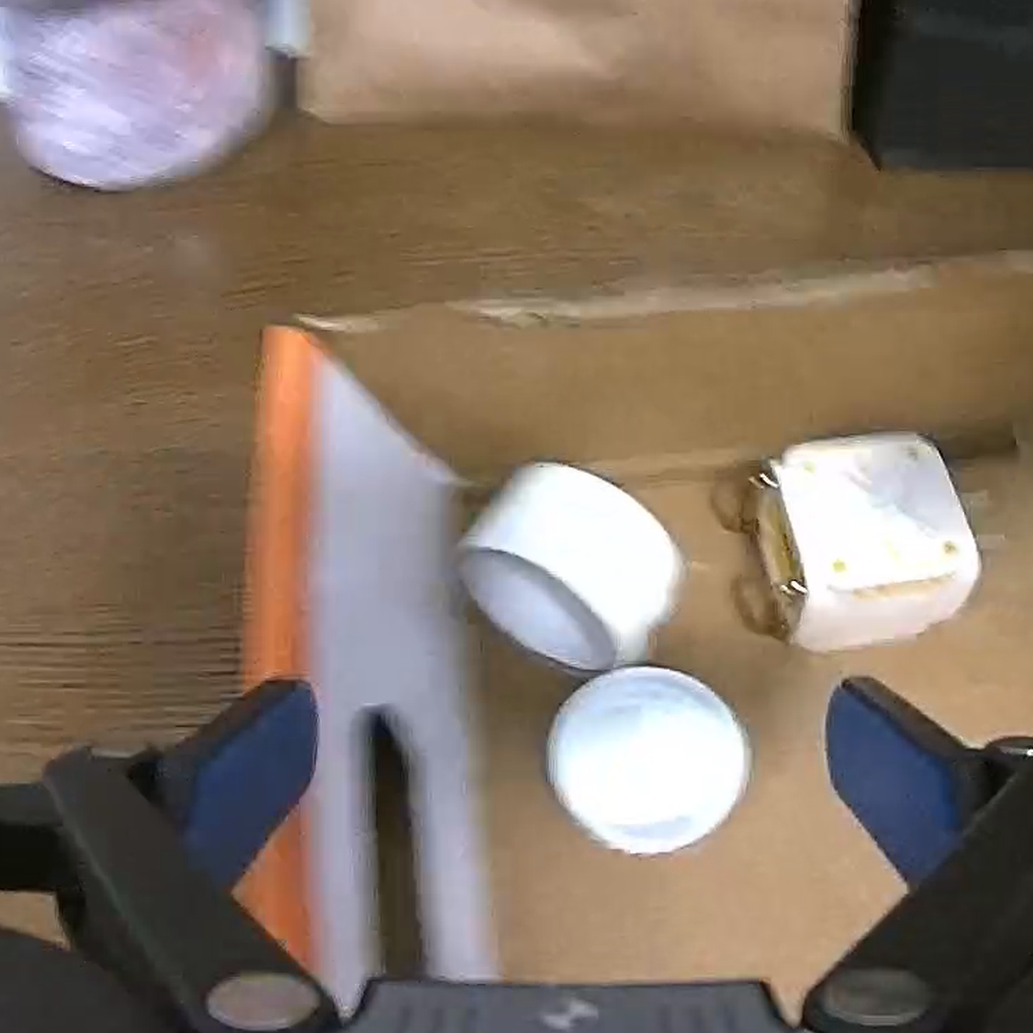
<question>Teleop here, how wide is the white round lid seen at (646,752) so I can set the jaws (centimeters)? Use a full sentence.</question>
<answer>For the white round lid seen at (646,752), the width is 4.2 cm.</answer>
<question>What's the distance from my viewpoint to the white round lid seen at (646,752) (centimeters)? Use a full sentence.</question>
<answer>Seen from the camera, the white round lid seen at (646,752) lies at a depth of 21.7 cm.</answer>
